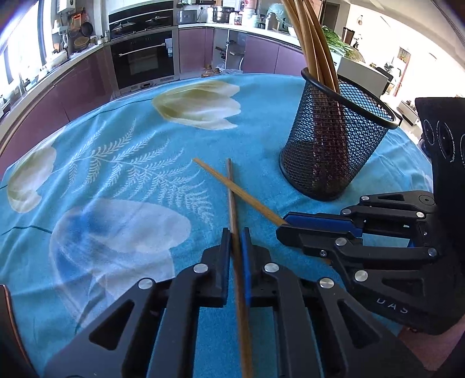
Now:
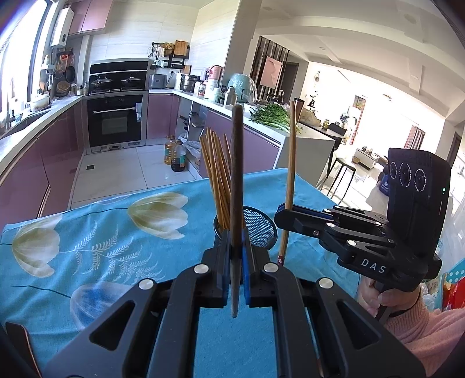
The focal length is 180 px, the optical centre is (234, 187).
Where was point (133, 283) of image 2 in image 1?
[145, 198]
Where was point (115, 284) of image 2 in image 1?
[115, 202]
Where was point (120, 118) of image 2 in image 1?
[149, 57]
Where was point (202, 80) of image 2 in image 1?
[237, 10]
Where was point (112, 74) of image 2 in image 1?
[133, 18]
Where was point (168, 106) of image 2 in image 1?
[202, 40]
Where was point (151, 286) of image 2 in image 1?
on the gripper
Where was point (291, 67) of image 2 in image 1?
[331, 8]
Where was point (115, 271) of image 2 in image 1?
[119, 181]
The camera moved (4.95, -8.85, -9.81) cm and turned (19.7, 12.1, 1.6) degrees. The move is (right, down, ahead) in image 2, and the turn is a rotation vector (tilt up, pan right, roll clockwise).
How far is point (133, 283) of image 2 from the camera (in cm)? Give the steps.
Match in image 1: (145, 198)
Lens distortion: too large to triangulate
Depth by eye ~ 20.7 cm
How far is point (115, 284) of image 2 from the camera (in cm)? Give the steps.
Match in image 1: (115, 202)
Lens distortion: too large to triangulate
Depth by eye ~ 19.3 cm
